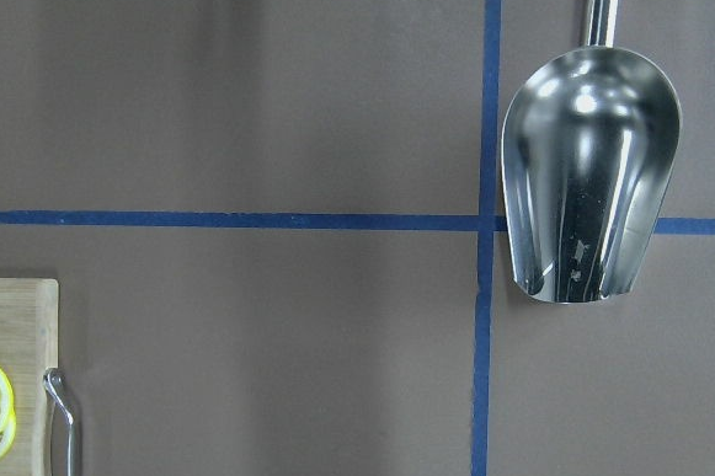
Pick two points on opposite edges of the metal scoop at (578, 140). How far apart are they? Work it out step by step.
Actual span ≈ 9.6 cm
Edges: (505, 123), (672, 162)
Span in the image = √((672 − 505)² + (162 − 123)²) = 171 px
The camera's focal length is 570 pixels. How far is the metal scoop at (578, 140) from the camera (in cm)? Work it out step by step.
Depth = focal length × actual span ÷ span in the image = 570 × 9.6 ÷ 171 = 32.0 cm
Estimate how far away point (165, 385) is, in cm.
38.9
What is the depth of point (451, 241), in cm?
36.9
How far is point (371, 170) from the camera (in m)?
0.37
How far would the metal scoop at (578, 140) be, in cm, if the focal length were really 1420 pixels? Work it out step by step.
Depth = focal length × actual span ÷ span in the image = 1420 × 9.6 ÷ 171 = 79.7 cm
